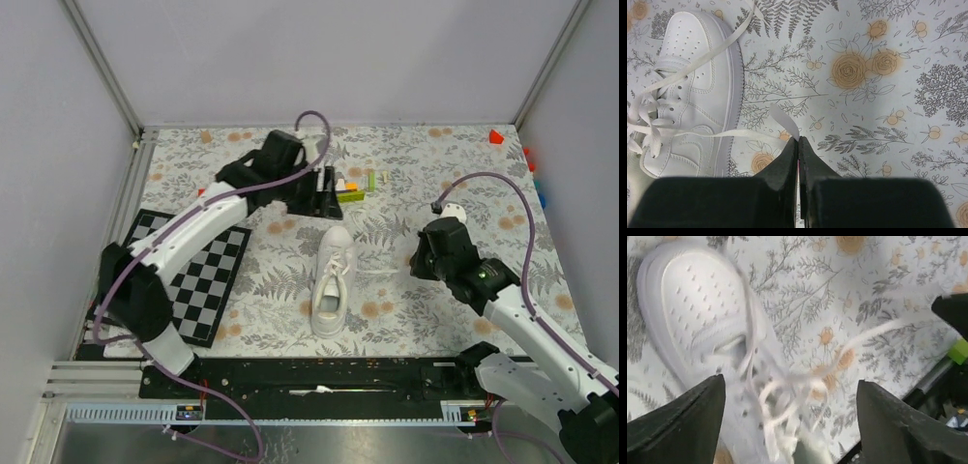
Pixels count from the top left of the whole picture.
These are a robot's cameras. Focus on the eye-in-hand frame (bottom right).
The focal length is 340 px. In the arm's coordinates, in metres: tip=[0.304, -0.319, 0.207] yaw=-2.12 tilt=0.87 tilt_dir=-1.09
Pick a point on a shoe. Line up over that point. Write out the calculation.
Shoe: at (705, 310)
Spot straight below the gripper: (708, 348)
Gap right in the image ≈ 0.002 m
Gap up in the image ≈ 0.028 m
Image right, in the arm's axes = (cos(yaw), sin(yaw)) = (cos(-2.12), sin(-2.12)) = (-0.522, -0.853)
Image up, in the arm's axes = (-sin(yaw), cos(yaw)) = (0.853, -0.522)
Move = gap right × image right + gap up × image up = 0.002 × (-0.522, -0.853) + 0.028 × (0.853, -0.522) = (0.023, -0.016) m
Target = tip + move = (0.304, -0.319) + (0.023, -0.016) = (0.327, -0.335) m
Length of the move = √(0.023² + (-0.016)²) = 0.028 m
Lined up already (within 0.02 m)? 0.028 ≥ 0.02, so no
